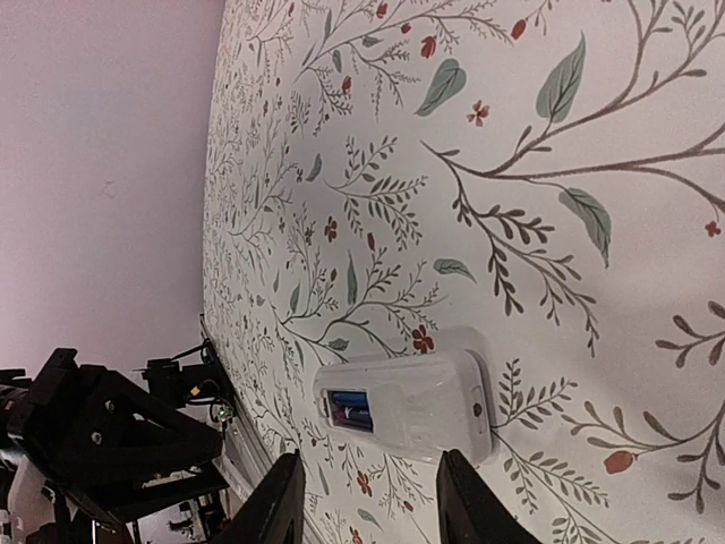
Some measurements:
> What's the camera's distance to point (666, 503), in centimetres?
7.6
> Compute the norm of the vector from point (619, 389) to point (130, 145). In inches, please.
32.6
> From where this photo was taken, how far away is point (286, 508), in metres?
0.078
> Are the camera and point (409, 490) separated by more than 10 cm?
Yes.
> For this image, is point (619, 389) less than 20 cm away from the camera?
Yes.
